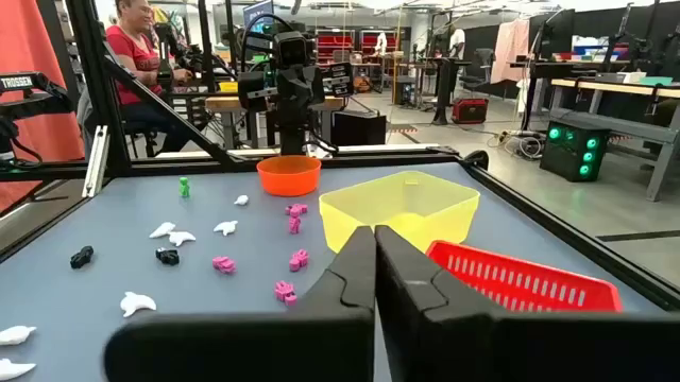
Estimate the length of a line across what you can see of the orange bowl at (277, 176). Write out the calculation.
True span ≈ 10.2 cm
Opposite edges: (260, 176), (319, 176)
Span in pixels = 319 − 260 = 59 px
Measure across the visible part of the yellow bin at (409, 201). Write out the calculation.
True span ≈ 19.5 cm
Opposite edges: (320, 211), (474, 211)
Span in pixels = 474 − 320 = 154 px
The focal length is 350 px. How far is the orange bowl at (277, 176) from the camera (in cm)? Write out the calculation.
Distance = focal length × true span / span in pixels = 350 × 10.2 / 59 = 60.5 cm
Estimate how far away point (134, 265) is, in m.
0.412
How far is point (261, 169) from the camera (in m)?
0.644
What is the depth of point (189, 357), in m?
0.036
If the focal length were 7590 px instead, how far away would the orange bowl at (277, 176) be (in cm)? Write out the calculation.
Distance = focal length × true span / span in pixels = 7590 × 10.2 / 59 = 1312.2 cm
